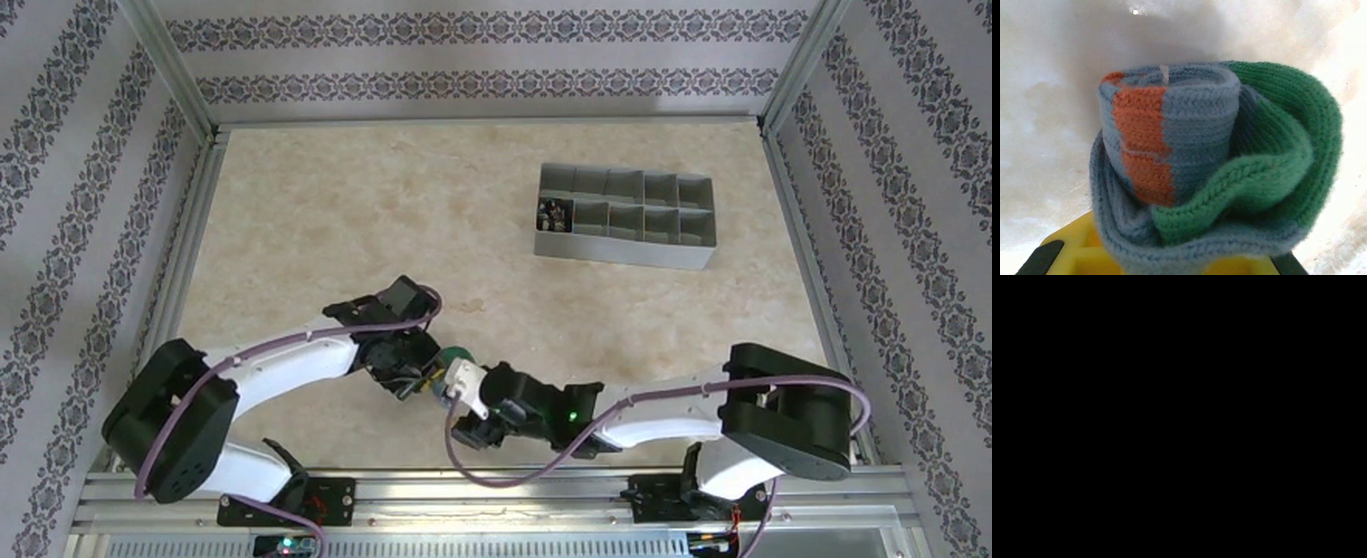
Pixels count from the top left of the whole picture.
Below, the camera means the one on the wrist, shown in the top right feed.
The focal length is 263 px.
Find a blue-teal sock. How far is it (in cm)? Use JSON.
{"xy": [1204, 129], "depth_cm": 6.2}
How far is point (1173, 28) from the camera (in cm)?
7.6
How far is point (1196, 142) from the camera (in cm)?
6.3
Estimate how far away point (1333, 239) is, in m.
0.247
